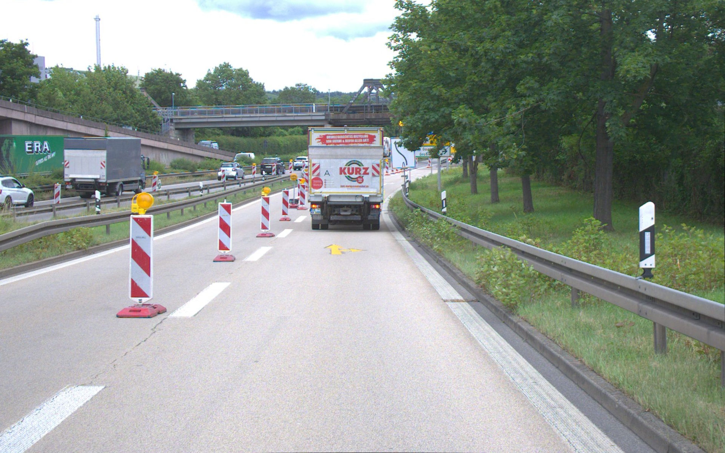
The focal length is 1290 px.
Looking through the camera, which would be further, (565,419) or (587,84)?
(587,84)

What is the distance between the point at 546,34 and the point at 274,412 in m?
21.4

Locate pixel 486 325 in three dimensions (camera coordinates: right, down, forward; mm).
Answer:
(1507, 1235, 15436)

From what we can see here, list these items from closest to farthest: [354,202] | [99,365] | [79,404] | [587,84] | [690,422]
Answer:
1. [690,422]
2. [79,404]
3. [99,365]
4. [587,84]
5. [354,202]

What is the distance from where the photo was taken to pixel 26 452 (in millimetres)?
7860

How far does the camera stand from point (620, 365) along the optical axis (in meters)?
10.4

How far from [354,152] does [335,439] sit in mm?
34835

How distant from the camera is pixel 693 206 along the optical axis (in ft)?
129

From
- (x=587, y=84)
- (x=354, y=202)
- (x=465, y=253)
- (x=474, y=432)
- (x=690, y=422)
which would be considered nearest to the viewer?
(x=690, y=422)

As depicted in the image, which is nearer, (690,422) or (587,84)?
(690,422)

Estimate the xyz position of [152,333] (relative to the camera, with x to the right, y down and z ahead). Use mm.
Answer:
(-2316, 1234, 14411)

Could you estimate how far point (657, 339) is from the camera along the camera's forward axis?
11.8 metres

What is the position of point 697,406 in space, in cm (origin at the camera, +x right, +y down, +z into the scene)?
(212, 115, 812)

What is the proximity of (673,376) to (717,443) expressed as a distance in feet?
7.42

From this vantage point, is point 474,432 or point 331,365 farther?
point 331,365

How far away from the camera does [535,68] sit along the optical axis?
1152 inches

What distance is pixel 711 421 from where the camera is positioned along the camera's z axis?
7.70 meters

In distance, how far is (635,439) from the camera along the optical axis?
27.3 feet

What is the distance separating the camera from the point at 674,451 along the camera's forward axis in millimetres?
7577

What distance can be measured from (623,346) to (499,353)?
171 centimetres

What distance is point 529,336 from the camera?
14.0 metres

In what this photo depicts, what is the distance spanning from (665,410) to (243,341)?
630cm

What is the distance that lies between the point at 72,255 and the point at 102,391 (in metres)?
18.3
